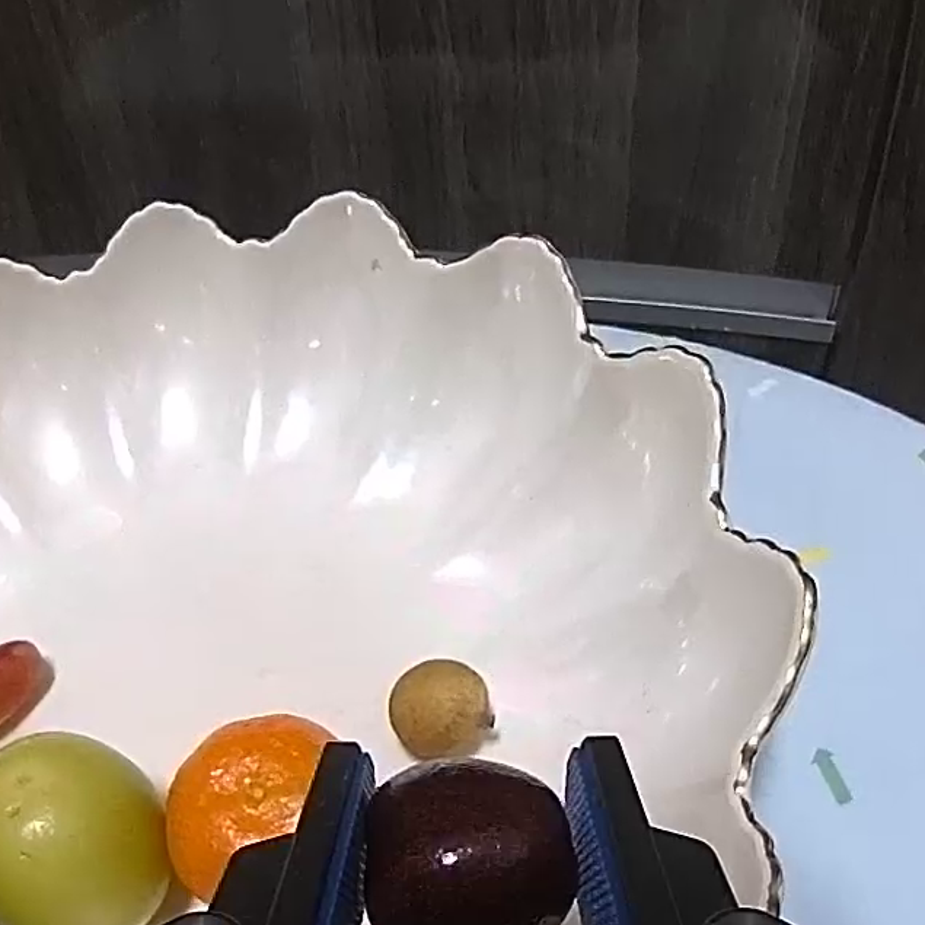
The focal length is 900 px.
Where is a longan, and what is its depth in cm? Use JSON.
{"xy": [440, 702], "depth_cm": 20.0}
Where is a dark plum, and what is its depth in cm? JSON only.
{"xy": [474, 864], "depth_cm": 10.2}
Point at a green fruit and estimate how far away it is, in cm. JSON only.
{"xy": [58, 841], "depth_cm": 15.7}
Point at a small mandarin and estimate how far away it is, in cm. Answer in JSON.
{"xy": [243, 796], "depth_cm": 16.8}
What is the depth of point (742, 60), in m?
0.35
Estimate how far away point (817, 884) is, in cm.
18.5
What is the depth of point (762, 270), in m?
0.43
